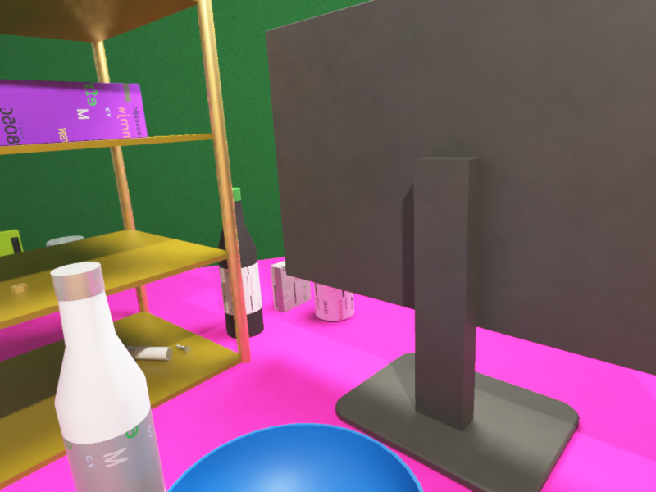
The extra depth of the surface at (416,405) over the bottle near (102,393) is 18.0 cm.
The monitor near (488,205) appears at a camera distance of 40.5 cm.
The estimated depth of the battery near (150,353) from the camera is 62.9 cm.
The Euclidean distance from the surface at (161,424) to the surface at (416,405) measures 28.6 cm.
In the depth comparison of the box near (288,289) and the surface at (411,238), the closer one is the surface at (411,238).
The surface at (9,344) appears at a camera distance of 72.8 cm.
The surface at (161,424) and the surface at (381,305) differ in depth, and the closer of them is the surface at (161,424).
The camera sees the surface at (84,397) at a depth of 30.0 cm.
